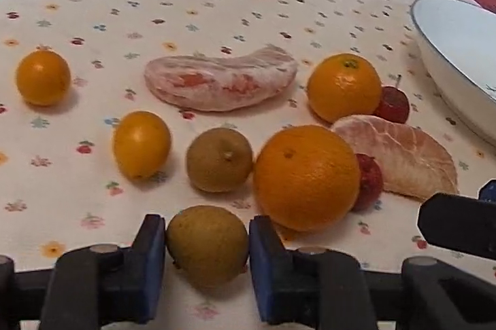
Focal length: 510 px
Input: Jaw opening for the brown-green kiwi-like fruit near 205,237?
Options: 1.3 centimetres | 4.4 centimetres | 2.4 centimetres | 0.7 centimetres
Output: 2.4 centimetres
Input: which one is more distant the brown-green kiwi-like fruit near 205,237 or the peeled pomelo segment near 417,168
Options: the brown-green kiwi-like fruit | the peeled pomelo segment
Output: the peeled pomelo segment
